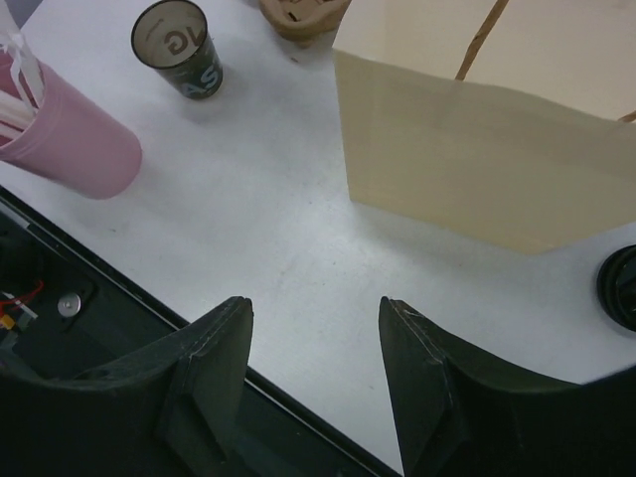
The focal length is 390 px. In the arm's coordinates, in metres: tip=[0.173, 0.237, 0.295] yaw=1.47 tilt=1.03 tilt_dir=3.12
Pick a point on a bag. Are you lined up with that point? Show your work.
Bag: at (487, 114)
Going straight down, the gripper lands at: (343, 296)
Gap right in the picture ≈ 0.086 m
Gap up in the picture ≈ 0.090 m
Picture right, in the arm's axes = (cos(yaw), sin(yaw)) = (cos(1.47), sin(1.47)) = (0.101, 0.995)
Picture up, in the arm's axes = (-sin(yaw), cos(yaw)) = (-0.995, 0.101)
Move = gap right × picture right + gap up × picture up = 0.086 × (0.101, 0.995) + 0.090 × (-0.995, 0.101) = (-0.081, 0.095) m
Goal = tip + move = (0.173, 0.237) + (-0.081, 0.095) = (0.092, 0.332) m
Length of the move = √((-0.081)² + 0.095²) = 0.125 m
Lined up (within 0.02 m)? 0.125 ≥ 0.02, so no
